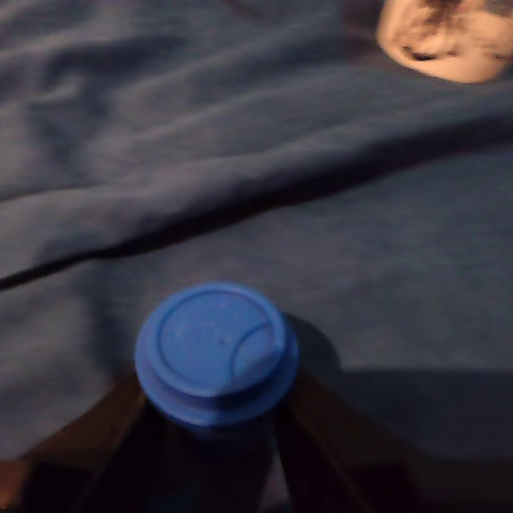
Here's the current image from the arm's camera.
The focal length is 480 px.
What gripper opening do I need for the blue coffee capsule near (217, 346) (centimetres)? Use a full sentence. In reality, the blue coffee capsule near (217, 346) is 3.2 cm wide.
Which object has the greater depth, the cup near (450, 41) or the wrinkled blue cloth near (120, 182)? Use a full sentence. Of the cup near (450, 41) and the wrinkled blue cloth near (120, 182), the one with the larger depth is the cup.
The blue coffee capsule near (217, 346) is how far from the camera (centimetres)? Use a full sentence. The distance from the camera to the blue coffee capsule near (217, 346) is 9.9 cm.
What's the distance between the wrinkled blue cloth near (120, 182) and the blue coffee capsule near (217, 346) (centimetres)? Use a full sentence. The distance separating the wrinkled blue cloth near (120, 182) and the blue coffee capsule near (217, 346) is roughly 8.7 cm.
